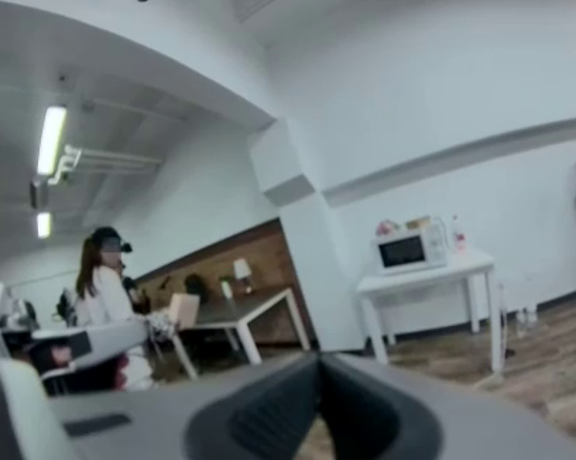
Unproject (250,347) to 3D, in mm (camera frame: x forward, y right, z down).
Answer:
(1462, -303, 882)

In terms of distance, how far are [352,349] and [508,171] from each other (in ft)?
6.544

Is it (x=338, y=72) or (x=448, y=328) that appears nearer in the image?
(x=448, y=328)

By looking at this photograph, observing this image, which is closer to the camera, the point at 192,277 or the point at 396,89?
the point at 396,89

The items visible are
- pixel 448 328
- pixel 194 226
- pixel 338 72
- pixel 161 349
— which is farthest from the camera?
pixel 161 349

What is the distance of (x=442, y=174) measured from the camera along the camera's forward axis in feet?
4.479

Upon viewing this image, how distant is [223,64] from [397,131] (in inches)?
51.54

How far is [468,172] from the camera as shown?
126.1 cm

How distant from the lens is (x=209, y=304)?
7.723ft

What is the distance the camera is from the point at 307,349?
2.069 meters

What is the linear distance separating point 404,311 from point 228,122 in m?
2.642

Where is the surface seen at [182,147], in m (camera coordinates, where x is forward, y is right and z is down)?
(2.704, -1.422, -1.116)

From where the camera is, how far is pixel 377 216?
1.648m

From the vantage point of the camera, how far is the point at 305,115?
1757 millimetres

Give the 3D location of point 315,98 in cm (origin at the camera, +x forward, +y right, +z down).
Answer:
(169.9, 21.1, -115.2)

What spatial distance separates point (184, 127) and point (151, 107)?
502 mm

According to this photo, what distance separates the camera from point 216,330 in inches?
114.28

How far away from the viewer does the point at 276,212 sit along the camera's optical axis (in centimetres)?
203.1

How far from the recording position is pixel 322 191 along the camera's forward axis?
173.6cm

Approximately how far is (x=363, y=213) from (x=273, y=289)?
1.180 meters

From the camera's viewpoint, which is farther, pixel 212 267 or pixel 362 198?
pixel 212 267

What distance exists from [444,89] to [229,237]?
2467 millimetres

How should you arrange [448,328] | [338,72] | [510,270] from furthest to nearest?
[338,72] → [448,328] → [510,270]
